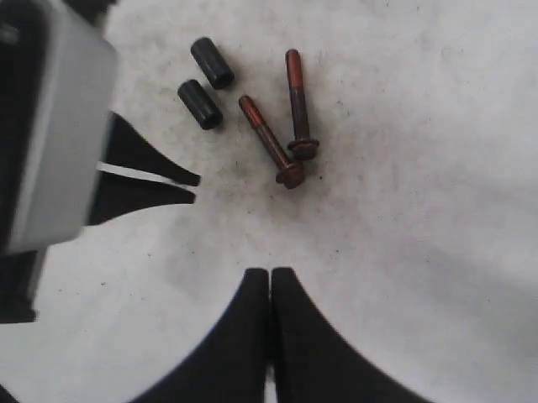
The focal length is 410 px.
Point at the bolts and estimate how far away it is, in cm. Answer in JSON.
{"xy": [269, 143], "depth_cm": 27.3}
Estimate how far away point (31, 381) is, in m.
0.339
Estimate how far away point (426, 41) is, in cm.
25.1
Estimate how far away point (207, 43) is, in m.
0.292
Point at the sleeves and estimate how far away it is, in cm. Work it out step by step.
Position in the image: (200, 103)
Opposite edges: (184, 83), (216, 126)
Size in pixels = sqrt((216 - 184)^2 + (126 - 83)^2) = 54 px
Actual size: about 3.8 cm
Depth = focal length * actual size / size in pixels = 410 * 3.8 / 54 = 28.9 cm
